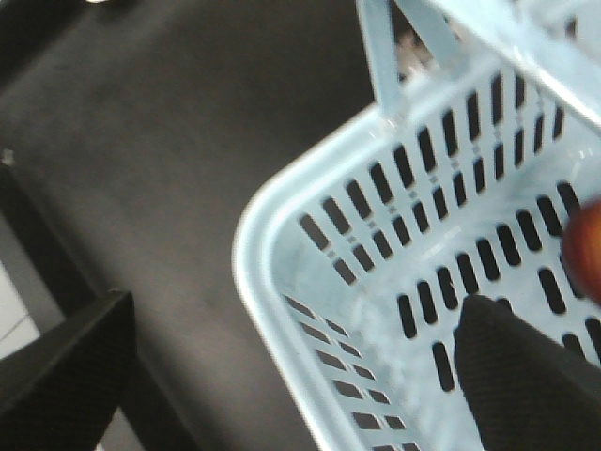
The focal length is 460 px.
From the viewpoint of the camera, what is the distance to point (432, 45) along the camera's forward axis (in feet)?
0.660

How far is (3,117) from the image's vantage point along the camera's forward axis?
1.913 feet

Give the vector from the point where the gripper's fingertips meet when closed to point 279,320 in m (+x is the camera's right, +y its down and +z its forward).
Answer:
(-0.010, 0.021, 0.092)

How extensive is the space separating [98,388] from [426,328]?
273 millimetres

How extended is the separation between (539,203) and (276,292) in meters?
0.220

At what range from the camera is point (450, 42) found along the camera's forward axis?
20.2 cm

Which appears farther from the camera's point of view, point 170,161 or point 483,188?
point 170,161

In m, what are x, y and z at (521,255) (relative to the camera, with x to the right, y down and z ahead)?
(0.155, 0.032, 0.329)

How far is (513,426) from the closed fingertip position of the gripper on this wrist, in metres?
0.052

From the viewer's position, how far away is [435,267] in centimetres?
34.1

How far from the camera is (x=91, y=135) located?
520mm

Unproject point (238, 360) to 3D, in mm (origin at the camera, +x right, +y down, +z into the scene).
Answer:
(-49, 118, 361)

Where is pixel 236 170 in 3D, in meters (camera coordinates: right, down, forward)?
(-0.062, -0.037, 0.440)

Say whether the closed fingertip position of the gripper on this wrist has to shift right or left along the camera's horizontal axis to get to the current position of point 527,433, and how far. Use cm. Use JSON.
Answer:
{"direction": "right", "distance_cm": 4.1}

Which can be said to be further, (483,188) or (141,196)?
(141,196)

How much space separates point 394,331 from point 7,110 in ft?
1.799

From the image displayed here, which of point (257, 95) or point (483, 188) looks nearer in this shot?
point (483, 188)

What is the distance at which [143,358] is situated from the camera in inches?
15.33

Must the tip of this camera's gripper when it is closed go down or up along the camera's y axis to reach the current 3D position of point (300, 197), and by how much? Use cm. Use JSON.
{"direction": "up", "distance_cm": 3.6}

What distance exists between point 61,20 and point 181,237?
0.407 meters

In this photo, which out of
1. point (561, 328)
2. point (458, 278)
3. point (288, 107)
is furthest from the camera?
point (288, 107)

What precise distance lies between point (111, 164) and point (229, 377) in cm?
26.4

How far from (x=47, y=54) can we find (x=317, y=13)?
369mm

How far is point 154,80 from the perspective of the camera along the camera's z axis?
1.738 feet

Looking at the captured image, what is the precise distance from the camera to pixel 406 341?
32.9 centimetres

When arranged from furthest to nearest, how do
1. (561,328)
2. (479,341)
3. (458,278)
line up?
(458,278)
(561,328)
(479,341)

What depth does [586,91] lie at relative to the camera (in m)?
0.130
